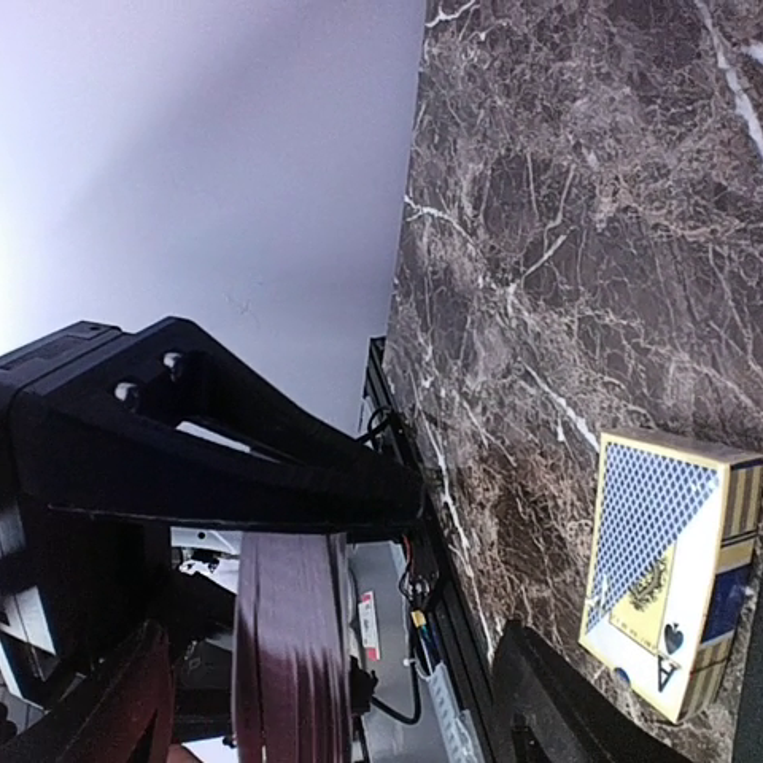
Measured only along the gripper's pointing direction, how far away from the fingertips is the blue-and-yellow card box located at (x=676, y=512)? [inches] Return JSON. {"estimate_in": 2.0}
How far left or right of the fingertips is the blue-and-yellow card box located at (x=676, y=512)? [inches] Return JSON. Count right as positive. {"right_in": 4.2}
